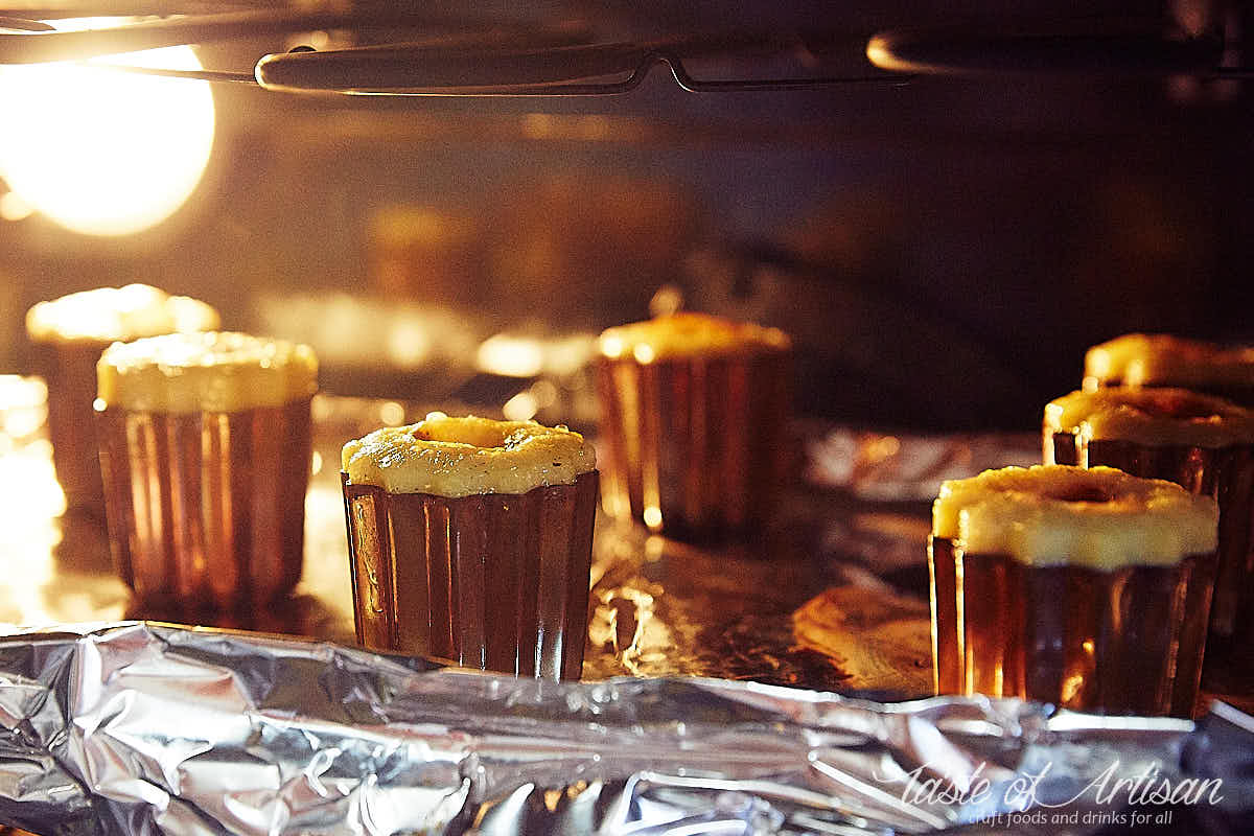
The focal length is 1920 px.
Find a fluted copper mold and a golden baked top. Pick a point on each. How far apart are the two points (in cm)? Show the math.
Fluted copper mold: at (1068, 632), depth: about 36.6 cm
Golden baked top: at (1074, 517), depth: about 36.4 cm
Gap across the image: about 2.2 cm
Depth gap = 36.6 - 36.4 = 0.2 cm
Straight-line distance = sqrt(gap across the image^2 + depth gap^2) = sqrt(2.2^2 + 0.2^2) = 2.2 cm
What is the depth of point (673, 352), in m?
0.544
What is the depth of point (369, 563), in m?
0.408
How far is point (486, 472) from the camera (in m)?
0.396
